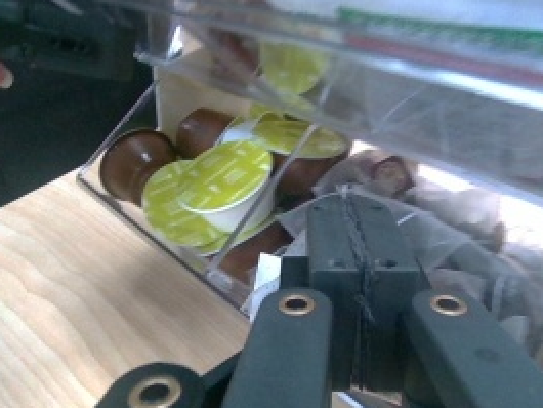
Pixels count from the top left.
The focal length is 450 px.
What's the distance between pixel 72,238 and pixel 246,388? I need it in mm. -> Roughly 347 millimeters.
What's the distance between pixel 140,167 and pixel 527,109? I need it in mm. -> Roughly 220 millimeters.
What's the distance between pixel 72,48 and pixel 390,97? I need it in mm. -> Roughly 143 millimeters.
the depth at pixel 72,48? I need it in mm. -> Roughly 205 millimeters.
